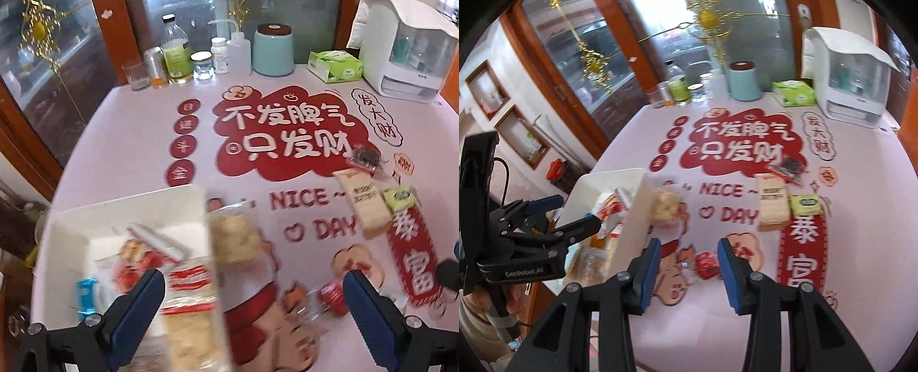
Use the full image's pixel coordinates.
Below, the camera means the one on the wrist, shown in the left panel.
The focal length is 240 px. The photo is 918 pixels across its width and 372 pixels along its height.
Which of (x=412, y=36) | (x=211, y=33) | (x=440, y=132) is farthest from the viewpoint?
(x=211, y=33)

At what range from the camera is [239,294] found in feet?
0.937

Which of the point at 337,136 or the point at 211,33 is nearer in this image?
the point at 337,136

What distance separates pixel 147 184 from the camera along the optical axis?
408mm

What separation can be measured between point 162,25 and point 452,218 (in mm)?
856

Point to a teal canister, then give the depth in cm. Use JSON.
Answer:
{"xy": [273, 49], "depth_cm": 52.0}

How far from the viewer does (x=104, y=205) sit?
0.286 meters

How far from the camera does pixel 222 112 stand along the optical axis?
0.507m

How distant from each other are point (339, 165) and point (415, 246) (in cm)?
19.9

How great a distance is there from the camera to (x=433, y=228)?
0.971 feet

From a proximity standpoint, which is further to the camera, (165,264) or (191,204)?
(191,204)

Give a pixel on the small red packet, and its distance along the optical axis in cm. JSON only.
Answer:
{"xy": [333, 294], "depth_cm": 24.0}

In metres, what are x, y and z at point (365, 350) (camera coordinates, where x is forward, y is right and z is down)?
(0.214, 0.175, 0.214)

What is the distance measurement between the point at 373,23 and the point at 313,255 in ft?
1.971

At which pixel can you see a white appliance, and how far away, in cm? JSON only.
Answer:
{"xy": [405, 44], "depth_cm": 38.6}

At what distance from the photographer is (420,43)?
0.368 m

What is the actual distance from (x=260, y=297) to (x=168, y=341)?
0.139 meters

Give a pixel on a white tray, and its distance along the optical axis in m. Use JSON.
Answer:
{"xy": [129, 208], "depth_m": 0.300}

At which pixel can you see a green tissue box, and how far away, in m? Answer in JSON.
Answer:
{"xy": [334, 65], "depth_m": 0.512}

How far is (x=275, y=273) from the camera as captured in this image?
0.296 m

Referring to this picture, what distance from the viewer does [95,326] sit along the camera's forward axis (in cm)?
6.3

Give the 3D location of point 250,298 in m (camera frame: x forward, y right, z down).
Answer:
(0.280, 0.025, 0.146)
